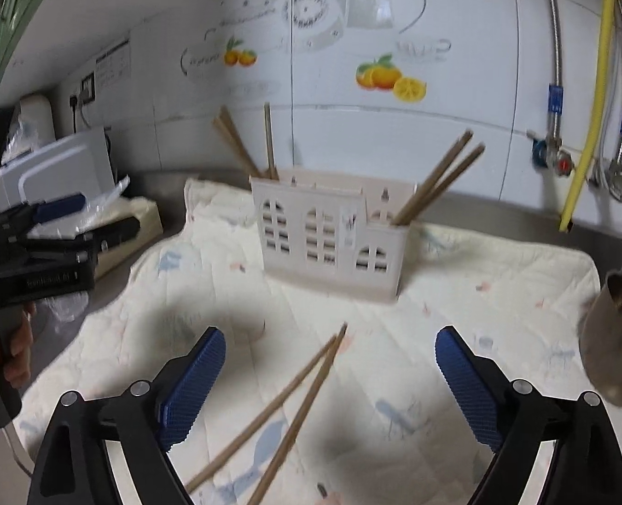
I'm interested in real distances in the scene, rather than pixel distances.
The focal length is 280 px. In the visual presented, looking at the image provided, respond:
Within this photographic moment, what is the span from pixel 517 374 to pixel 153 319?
44.3cm

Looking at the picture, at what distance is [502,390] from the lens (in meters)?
0.062

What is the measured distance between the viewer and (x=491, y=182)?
1.131 feet

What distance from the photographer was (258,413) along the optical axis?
224mm

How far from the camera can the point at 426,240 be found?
38.9cm

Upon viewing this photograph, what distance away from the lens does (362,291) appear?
34.6 centimetres

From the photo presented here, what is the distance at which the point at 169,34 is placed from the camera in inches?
14.86

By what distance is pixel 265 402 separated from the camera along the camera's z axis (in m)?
0.235

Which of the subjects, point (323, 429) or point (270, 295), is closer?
point (323, 429)

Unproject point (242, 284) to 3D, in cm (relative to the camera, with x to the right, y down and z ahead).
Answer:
(-9.5, 4.4, 38.5)

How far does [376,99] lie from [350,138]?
0.235 feet

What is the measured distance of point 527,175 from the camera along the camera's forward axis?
315 mm

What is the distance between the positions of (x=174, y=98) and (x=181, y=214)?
243 mm

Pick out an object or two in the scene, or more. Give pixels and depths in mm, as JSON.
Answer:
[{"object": "cream plastic utensil holder", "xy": [329, 239], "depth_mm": 324}, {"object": "pale quilted cloth", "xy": [375, 354], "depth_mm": 278}]

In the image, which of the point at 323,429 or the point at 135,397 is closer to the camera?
the point at 135,397

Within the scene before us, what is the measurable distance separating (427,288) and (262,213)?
0.792ft

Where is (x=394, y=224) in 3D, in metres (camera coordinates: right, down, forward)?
(0.089, -0.030, 0.293)

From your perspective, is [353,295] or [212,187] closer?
[353,295]
